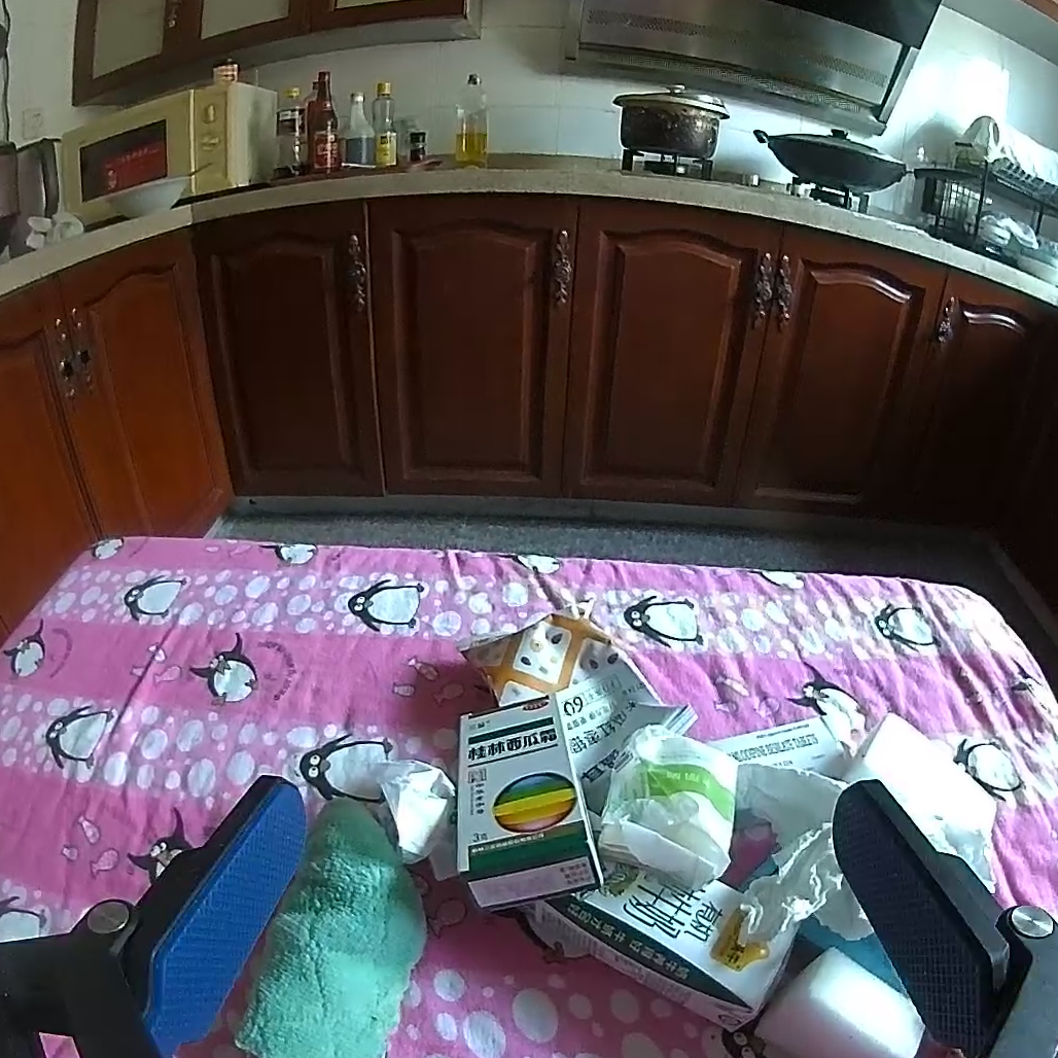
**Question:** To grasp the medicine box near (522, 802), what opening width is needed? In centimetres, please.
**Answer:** 5.0 centimetres.

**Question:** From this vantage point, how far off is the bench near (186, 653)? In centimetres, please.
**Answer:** 37.3 centimetres.

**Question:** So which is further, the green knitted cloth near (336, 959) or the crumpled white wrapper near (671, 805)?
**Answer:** The crumpled white wrapper.

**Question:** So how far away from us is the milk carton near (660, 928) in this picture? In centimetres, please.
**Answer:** 22.9 centimetres.

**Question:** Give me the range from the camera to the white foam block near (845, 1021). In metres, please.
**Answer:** 0.187 metres.

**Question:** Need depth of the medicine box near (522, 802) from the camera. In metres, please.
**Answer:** 0.244 metres.

